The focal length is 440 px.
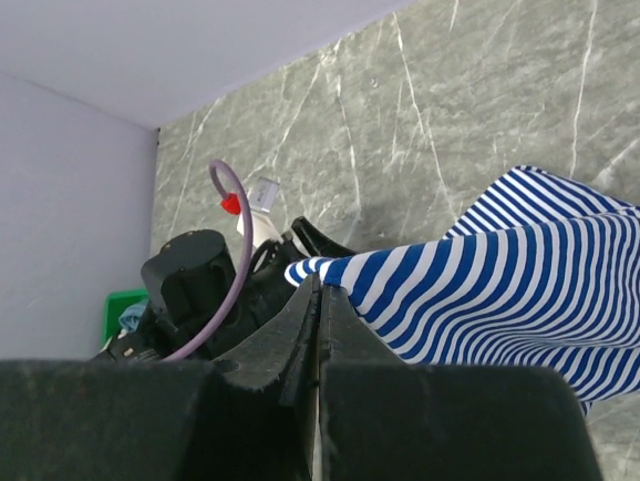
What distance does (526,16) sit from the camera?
0.438 metres

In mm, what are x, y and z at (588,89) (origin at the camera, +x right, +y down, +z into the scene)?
(252, -142, 391)

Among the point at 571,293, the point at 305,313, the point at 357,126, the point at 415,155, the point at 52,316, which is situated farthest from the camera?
the point at 52,316

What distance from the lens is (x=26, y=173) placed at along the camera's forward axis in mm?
735

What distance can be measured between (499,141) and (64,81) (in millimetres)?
710

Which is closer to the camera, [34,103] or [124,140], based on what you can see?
[34,103]

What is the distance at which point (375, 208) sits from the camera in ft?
1.718

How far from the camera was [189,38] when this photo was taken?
24.44 inches

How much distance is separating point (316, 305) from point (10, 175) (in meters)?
0.792

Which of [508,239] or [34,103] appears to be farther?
[34,103]

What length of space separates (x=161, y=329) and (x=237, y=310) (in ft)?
0.230

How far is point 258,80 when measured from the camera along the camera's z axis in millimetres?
703

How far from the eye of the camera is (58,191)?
30.37 inches

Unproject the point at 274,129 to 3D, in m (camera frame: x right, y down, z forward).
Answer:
(-0.069, -0.169, 0.661)

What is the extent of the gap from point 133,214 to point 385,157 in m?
0.567

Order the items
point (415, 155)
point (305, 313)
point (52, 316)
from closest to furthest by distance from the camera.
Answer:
point (305, 313) → point (415, 155) → point (52, 316)

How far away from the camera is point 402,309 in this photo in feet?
0.530

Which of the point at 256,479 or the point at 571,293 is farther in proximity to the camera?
the point at 571,293

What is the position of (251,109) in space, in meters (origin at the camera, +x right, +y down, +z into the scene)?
(-0.109, -0.212, 0.702)

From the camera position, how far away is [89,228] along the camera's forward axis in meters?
0.803

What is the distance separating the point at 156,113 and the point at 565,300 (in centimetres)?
82.4

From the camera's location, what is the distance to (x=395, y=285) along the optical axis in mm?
157

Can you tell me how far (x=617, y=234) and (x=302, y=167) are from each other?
422mm
